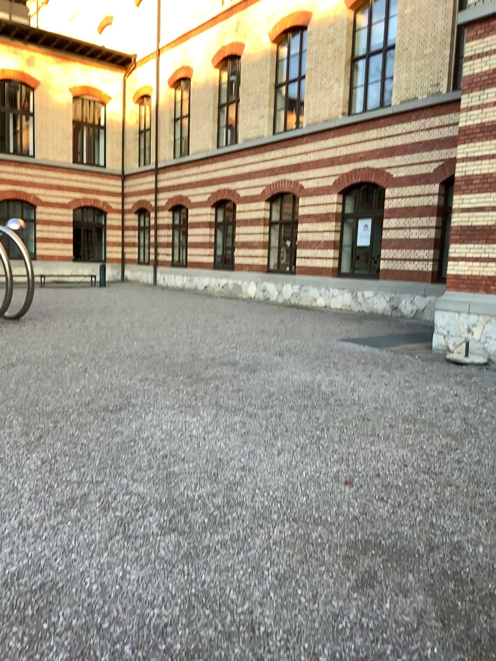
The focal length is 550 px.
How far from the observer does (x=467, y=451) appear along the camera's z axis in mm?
4230

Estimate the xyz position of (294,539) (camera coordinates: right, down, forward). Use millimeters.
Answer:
(260, 1184, 2998)

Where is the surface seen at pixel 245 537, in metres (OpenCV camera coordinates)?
(-0.01, 1.18, 3.02)

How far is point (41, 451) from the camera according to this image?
405 centimetres

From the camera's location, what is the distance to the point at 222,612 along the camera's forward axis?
2.40 m

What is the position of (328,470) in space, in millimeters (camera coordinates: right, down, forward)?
(582, 1054, 3934)

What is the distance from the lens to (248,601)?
8.12 ft

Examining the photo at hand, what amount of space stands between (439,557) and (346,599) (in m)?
0.65

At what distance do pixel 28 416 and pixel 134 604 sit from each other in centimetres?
268

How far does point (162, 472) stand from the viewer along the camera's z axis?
12.6 feet

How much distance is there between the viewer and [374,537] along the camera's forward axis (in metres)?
3.04

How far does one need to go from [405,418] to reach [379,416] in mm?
222

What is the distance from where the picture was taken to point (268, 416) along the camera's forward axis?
4.91 m

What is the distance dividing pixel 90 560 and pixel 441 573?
1748 mm

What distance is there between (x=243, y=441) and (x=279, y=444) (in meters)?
0.29

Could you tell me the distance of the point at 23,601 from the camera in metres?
2.43

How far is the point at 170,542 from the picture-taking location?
116 inches
